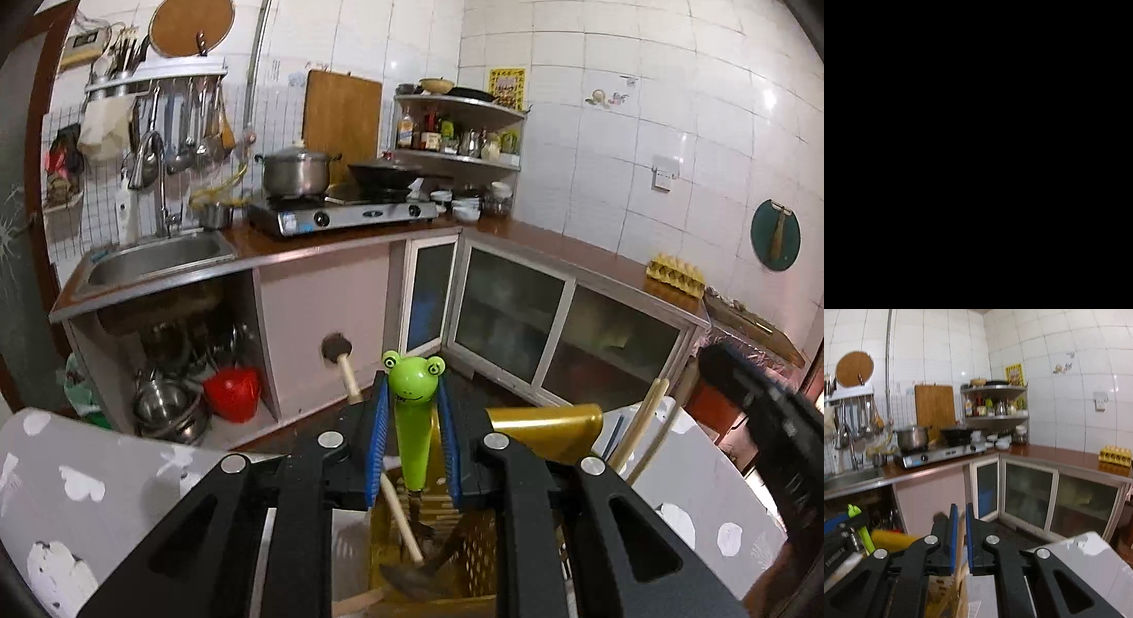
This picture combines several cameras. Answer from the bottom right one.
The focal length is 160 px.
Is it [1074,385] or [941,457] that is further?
[1074,385]

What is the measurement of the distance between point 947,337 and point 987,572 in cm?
210.4

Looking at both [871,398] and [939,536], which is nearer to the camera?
[939,536]

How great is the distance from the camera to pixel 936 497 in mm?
1152

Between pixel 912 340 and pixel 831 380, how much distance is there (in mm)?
897

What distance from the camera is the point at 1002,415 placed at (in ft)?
5.512

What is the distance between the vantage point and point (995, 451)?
4.812ft

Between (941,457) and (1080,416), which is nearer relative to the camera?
(941,457)

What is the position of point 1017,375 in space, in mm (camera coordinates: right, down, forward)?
(478, -1025, 1707)

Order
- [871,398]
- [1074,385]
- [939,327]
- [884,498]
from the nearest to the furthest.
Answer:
1. [884,498]
2. [871,398]
3. [1074,385]
4. [939,327]

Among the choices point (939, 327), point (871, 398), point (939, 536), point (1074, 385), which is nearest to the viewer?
point (939, 536)

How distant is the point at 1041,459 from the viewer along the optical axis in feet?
3.712

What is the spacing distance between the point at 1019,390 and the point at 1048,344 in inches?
25.89

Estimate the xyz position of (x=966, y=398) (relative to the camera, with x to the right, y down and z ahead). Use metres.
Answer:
(-0.128, -0.743, 1.767)

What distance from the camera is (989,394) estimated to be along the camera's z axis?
177.0 cm

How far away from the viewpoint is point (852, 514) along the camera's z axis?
15.0 cm

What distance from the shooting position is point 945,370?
156.4cm

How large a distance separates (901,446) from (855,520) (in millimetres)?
1082

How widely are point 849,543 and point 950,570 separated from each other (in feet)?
0.319

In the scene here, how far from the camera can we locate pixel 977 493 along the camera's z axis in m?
1.337

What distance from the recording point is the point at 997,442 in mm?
1648

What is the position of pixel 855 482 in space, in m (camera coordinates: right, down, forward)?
(-0.757, 0.119, 0.805)

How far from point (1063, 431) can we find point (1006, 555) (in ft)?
5.515
